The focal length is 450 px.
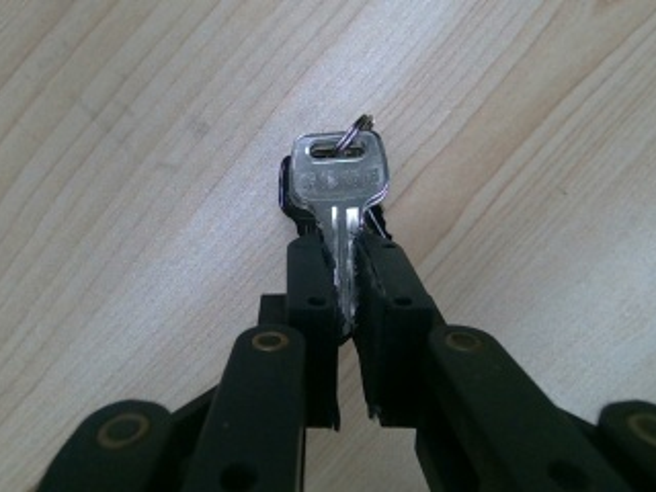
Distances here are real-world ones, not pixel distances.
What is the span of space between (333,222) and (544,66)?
9.2 cm

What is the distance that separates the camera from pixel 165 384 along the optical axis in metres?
0.139

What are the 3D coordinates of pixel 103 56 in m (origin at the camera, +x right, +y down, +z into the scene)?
(-0.073, -0.062, 0.140)

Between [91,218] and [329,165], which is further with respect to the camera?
[91,218]

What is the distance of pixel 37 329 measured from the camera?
138 millimetres

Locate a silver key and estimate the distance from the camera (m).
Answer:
(337, 189), 0.111 m

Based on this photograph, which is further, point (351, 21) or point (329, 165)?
point (351, 21)

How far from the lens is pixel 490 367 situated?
0.067m

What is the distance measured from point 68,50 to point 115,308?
0.283ft

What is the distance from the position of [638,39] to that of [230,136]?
13.2 centimetres

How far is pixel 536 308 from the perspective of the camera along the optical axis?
5.66 inches

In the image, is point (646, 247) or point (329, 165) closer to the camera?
point (329, 165)

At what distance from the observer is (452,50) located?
0.144 m

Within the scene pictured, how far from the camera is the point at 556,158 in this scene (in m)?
0.145

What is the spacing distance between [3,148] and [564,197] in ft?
0.597

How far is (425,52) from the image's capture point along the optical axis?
0.144 m

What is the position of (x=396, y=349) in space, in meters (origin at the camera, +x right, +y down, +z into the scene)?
(0.012, 0.018, 0.079)

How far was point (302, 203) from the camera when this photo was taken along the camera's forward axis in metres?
0.110
